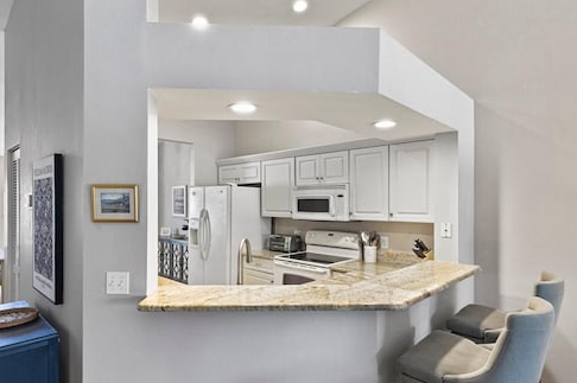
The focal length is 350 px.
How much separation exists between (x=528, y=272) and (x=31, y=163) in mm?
3802

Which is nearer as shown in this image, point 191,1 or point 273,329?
point 273,329

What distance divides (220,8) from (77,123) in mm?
2257

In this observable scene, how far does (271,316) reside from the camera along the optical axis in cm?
172

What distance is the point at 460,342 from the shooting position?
1914 mm

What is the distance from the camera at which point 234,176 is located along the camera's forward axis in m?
5.14

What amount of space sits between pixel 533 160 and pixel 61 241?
3.31 metres

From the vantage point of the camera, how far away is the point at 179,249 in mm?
5077

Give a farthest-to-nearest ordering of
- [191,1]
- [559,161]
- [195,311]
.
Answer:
[191,1]
[559,161]
[195,311]

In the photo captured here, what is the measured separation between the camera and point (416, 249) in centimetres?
331

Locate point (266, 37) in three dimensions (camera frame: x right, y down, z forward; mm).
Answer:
(-112, -762, 1762)

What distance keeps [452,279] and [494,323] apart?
1.45ft

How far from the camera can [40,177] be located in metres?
2.15

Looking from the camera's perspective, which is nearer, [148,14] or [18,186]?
[148,14]

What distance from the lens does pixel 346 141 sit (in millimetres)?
3949

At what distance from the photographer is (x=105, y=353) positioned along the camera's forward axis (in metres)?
1.67

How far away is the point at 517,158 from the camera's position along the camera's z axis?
9.37 ft

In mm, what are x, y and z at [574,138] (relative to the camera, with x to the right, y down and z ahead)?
(2051, -382, 2607)

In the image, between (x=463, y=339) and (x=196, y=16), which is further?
(x=196, y=16)

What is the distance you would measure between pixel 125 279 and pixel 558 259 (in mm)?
2969

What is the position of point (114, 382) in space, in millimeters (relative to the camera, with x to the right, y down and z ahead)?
(-851, 934, 1672)

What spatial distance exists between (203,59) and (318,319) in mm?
1399

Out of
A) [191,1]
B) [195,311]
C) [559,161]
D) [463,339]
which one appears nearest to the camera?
[195,311]
